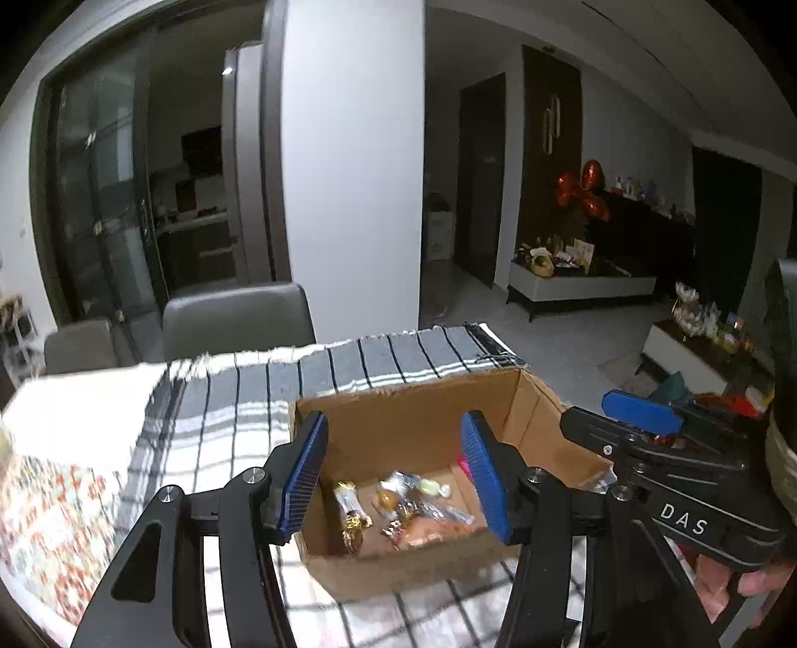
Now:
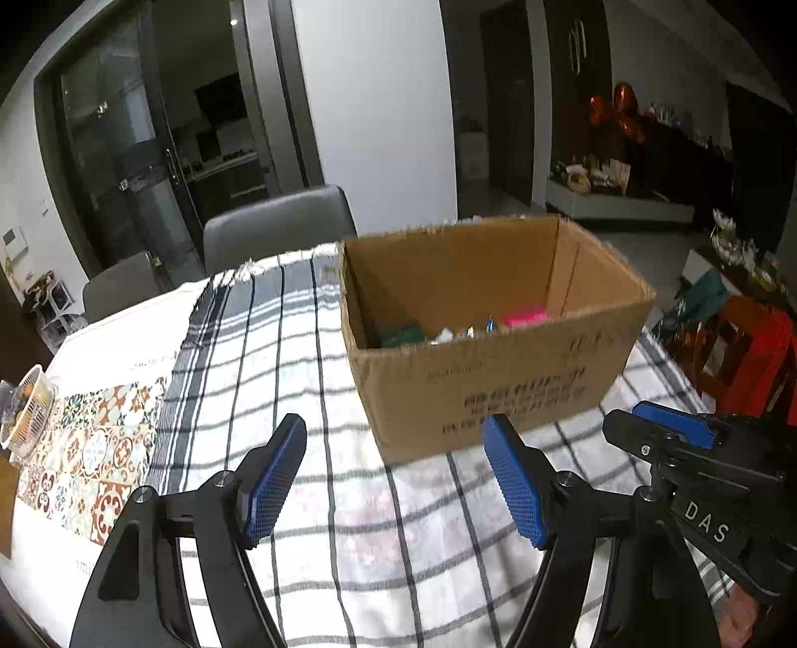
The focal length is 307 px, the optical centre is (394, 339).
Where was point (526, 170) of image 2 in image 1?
[490, 251]
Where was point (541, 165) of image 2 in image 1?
[505, 246]
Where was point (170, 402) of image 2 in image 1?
[126, 502]
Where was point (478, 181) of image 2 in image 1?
[442, 261]
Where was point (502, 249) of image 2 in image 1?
[458, 404]
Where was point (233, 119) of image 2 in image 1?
[212, 173]
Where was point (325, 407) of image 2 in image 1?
hidden
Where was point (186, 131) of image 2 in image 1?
[166, 178]
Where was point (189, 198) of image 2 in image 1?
[157, 255]
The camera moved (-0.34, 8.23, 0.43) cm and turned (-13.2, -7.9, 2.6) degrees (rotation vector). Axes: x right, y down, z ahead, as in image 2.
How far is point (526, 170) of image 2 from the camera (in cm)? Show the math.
Match in image 1: (490, 251)
Lens distortion: too large to triangulate
Depth by eye ≈ 231.2 cm
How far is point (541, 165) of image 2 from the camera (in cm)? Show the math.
Match in image 1: (505, 246)
Lens distortion: too large to triangulate
Depth by eye ≈ 206.6 cm
